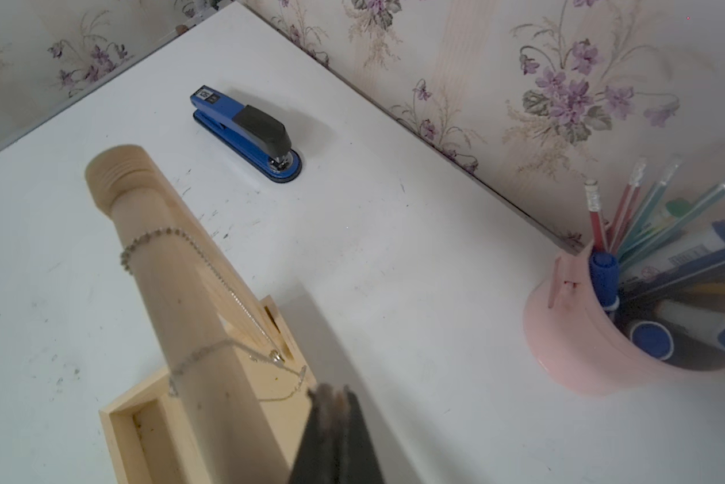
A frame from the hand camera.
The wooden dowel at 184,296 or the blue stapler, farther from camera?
The blue stapler.
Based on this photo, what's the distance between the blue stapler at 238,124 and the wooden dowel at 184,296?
30.8 centimetres.
